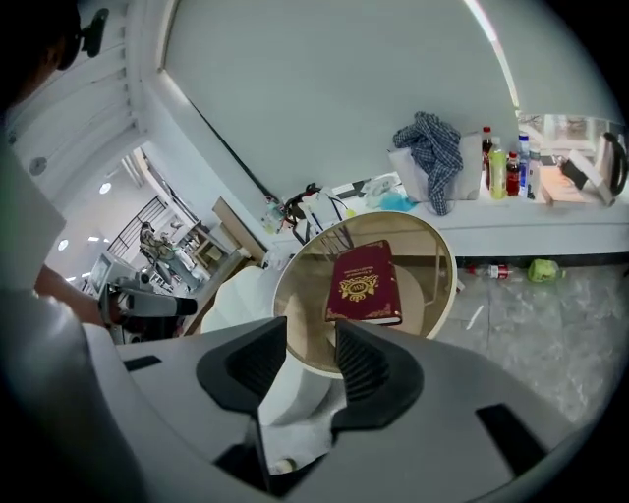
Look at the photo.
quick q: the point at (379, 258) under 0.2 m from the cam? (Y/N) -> N
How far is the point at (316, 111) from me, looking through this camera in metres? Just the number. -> 0.620
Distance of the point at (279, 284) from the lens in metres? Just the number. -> 0.612
